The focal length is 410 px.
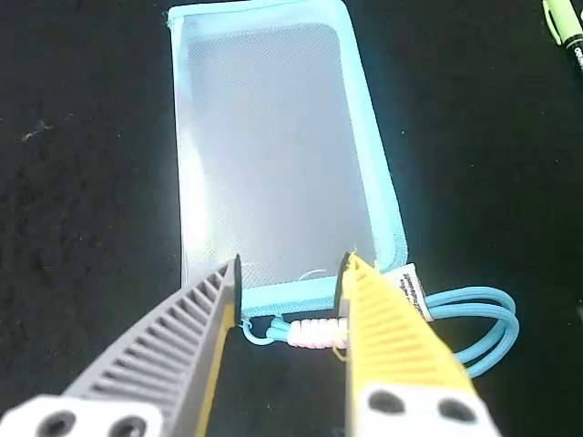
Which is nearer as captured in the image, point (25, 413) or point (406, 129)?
point (25, 413)

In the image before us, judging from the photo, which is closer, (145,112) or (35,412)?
(35,412)

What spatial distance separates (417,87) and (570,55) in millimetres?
105

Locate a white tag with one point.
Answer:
(412,289)

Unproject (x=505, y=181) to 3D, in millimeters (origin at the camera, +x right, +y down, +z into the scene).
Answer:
(137, -19, 255)

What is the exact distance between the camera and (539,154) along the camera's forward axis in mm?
259

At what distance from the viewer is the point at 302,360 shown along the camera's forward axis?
0.230 meters

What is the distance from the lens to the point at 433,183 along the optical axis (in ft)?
0.854

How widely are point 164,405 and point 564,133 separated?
0.285m

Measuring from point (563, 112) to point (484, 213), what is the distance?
91 millimetres

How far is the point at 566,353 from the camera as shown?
8.45 inches

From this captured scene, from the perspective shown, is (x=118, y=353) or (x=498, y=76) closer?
(x=118, y=353)

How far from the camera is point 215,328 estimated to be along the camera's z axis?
0.353ft

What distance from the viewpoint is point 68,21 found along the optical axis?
0.334 meters

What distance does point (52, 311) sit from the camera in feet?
0.825

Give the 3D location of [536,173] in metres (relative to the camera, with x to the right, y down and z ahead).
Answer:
(0.156, -0.024, 0.254)

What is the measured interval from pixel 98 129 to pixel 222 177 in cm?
10.4

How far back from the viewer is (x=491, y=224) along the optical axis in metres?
0.246
